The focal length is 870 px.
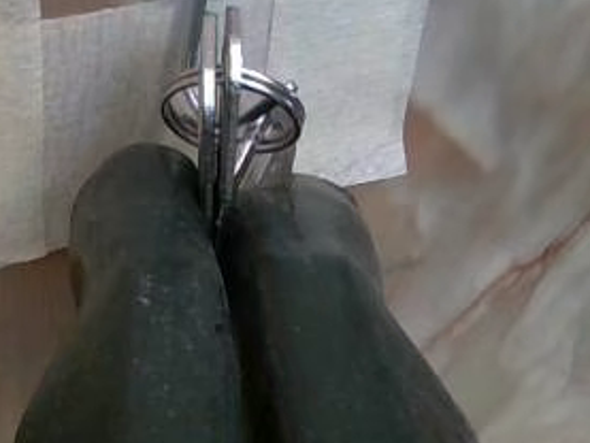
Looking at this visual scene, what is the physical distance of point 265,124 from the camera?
115mm

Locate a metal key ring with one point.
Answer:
[228, 105]

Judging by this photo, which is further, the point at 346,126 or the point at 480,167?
the point at 480,167

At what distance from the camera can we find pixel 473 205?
0.193 meters

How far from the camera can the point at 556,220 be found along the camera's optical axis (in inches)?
8.95

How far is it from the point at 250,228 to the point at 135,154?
2.1cm

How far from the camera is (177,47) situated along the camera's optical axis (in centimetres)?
11.2

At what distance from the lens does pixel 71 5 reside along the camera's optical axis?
0.323 ft

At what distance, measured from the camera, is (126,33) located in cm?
10.6

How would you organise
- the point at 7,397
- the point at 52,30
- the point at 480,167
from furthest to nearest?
the point at 480,167
the point at 7,397
the point at 52,30

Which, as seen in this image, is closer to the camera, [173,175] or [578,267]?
[173,175]

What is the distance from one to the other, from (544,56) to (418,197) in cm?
3.7

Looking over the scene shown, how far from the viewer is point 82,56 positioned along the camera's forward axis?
0.339ft

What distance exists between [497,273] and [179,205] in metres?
0.137

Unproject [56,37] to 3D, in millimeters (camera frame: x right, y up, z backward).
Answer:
(-28, 22, -99)

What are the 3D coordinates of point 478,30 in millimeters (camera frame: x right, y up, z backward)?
(31, 33, -156)

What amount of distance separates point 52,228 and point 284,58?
42 millimetres

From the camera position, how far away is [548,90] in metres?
0.186
